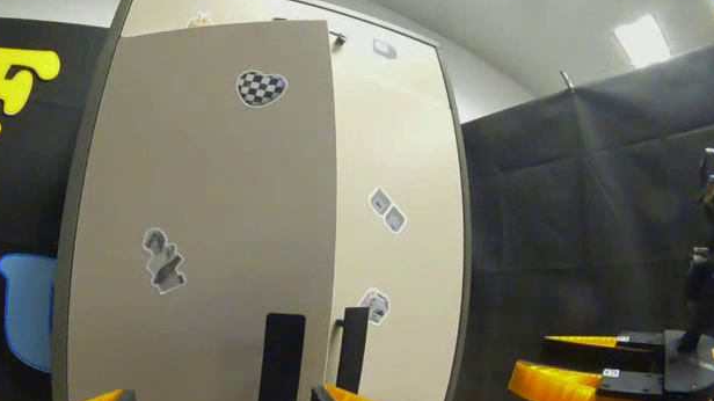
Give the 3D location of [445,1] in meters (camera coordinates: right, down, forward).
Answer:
(0.685, -1.379, 2.008)

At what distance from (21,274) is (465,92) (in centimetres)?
256.1

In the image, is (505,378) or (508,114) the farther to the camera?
(508,114)

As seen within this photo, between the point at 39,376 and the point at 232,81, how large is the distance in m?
0.888

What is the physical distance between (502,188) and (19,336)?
5.413 ft

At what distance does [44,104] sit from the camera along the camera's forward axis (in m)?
0.670

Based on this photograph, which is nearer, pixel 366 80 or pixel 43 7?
pixel 366 80

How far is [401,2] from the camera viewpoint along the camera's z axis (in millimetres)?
2026

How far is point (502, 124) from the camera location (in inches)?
57.17

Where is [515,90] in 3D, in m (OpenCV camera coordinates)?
(1.415, -1.012, 2.835)

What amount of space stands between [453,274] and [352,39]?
0.431 m

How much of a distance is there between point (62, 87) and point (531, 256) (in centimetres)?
161.0

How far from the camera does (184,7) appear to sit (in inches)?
17.13

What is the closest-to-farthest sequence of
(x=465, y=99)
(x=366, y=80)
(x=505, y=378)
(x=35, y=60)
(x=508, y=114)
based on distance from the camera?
(x=366, y=80), (x=35, y=60), (x=505, y=378), (x=508, y=114), (x=465, y=99)

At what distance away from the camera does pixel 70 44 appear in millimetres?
745

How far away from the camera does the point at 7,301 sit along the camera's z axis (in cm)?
52.6

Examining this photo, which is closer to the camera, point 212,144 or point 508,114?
point 212,144

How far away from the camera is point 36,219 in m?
0.616

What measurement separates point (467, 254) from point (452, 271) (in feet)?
0.137

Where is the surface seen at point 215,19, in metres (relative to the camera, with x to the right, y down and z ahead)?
(-0.180, -0.306, 0.454)

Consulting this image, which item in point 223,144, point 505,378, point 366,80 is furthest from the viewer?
point 505,378

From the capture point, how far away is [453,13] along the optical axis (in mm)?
2120

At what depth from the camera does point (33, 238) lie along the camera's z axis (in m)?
0.602
